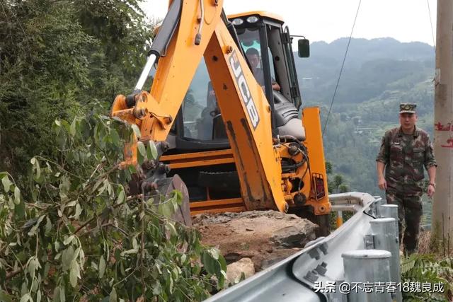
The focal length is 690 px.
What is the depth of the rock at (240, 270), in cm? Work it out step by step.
Opposite edges: (226, 276), (254, 264)
Real size ≈ 22.6 cm
Apparent size = √((254 - 226)² + (276 - 264)²) = 30 px
Depth = focal length × real size / apparent size = 690 × 22.6 / 30 = 519.8 cm
